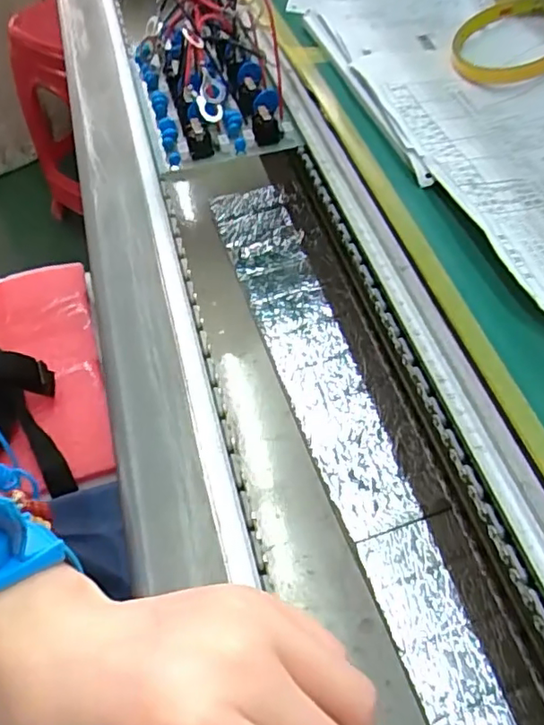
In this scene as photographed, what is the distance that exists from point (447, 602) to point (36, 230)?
1919mm

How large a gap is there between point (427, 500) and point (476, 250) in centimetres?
14.8

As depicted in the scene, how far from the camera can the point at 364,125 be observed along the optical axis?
383mm

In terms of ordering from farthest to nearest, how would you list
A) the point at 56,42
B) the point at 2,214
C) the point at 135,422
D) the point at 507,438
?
the point at 2,214 → the point at 56,42 → the point at 135,422 → the point at 507,438

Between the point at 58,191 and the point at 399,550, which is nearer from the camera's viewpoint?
the point at 399,550

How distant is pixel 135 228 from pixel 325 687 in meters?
0.27

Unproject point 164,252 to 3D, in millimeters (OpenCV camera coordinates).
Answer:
(-62, -63, 337)

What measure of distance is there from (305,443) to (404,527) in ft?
0.27

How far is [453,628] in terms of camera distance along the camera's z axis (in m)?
0.30

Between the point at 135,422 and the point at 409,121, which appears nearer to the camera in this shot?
the point at 135,422

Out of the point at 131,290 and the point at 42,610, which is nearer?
the point at 42,610

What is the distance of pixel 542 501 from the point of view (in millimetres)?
229

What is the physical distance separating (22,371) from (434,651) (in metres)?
0.46

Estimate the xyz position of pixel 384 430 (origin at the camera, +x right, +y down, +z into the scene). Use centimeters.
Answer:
(7.4, 4.4, 37.2)

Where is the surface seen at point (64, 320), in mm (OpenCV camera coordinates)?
(-237, -48, 675)

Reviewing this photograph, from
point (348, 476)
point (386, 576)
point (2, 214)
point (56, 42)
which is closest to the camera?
point (386, 576)

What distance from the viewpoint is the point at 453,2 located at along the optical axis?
46.1 centimetres

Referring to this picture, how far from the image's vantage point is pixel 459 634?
0.30 metres

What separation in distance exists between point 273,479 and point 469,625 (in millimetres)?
140

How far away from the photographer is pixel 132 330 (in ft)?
1.01

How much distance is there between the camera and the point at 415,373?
0.29 m

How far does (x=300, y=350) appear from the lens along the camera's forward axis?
415mm

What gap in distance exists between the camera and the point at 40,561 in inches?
7.69
